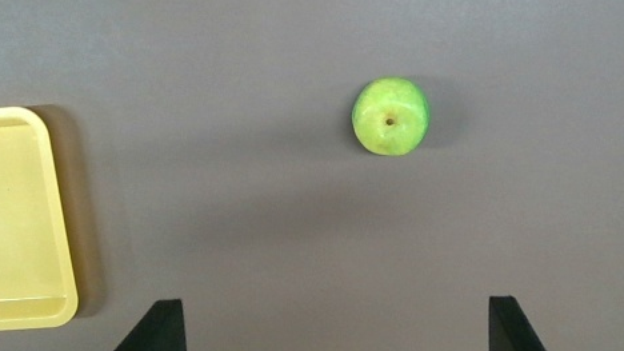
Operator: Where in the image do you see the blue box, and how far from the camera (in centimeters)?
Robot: I don't see a blue box.
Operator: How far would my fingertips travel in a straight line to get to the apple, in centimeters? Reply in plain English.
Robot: That's about 35.5 centimeters.
